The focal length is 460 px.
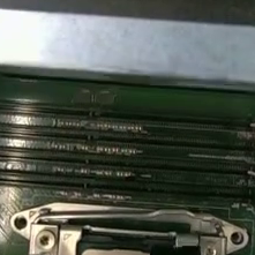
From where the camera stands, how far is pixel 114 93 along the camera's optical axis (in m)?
0.20

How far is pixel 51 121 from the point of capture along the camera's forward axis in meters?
0.20

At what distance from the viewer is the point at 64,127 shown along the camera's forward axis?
0.659 ft

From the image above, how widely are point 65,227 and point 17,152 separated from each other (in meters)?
0.04

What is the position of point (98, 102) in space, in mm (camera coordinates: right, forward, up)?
(-12, 200, 11)

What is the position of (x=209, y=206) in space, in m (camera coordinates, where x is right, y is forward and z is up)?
(0.036, 0.200, -0.034)

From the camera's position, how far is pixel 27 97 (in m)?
0.20

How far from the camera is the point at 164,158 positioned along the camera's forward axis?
0.20 m

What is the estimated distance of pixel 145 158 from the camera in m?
0.20

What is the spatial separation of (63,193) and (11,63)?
154 mm

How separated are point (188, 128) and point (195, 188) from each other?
0.085 feet

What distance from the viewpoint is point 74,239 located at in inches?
7.75

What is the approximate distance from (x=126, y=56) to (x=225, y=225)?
0.529ft

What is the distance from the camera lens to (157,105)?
0.20m

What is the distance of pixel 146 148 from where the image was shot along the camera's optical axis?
200 millimetres

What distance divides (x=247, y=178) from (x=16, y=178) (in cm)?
10.0

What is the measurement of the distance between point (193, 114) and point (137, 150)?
0.094 ft

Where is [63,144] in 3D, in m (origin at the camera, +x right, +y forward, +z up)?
(-0.028, 0.201, -0.007)
